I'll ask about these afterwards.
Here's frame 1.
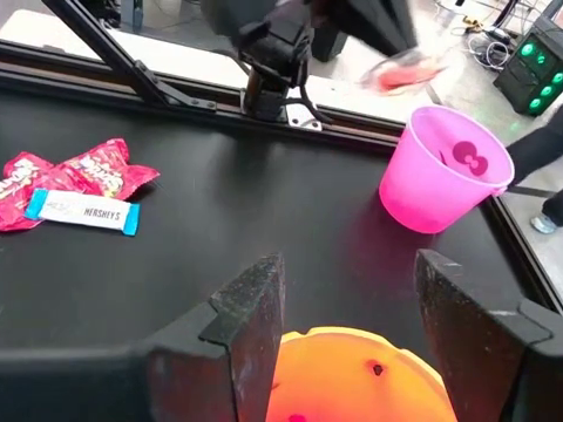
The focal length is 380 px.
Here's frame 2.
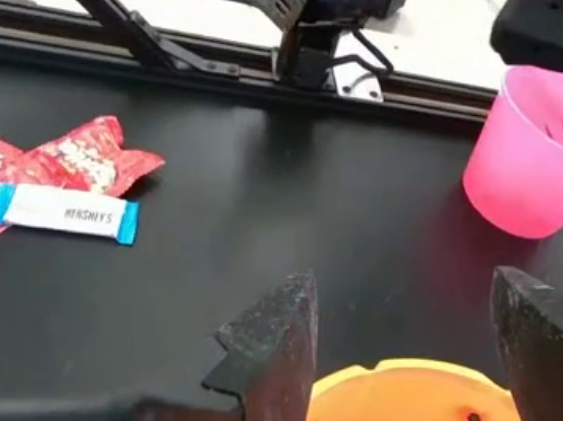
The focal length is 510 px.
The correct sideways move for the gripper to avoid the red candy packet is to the right.
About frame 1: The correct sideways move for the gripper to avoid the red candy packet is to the right.
